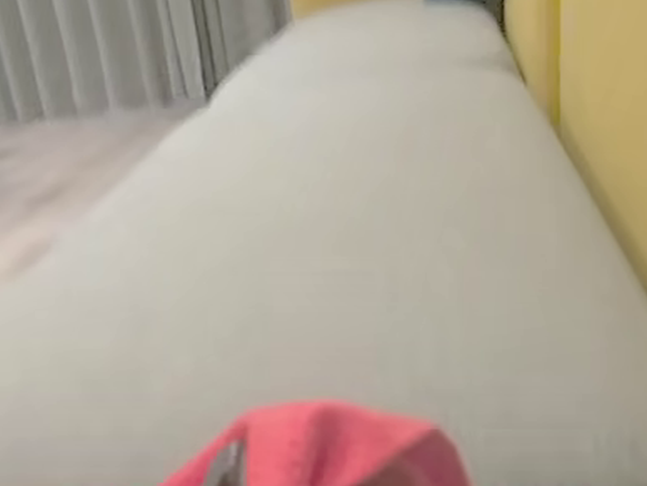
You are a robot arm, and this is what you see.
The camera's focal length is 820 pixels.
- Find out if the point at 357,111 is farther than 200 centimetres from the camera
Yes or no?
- no
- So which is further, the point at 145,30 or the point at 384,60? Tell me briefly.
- The point at 145,30 is further.
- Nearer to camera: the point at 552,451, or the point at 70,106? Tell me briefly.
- Closer: the point at 552,451
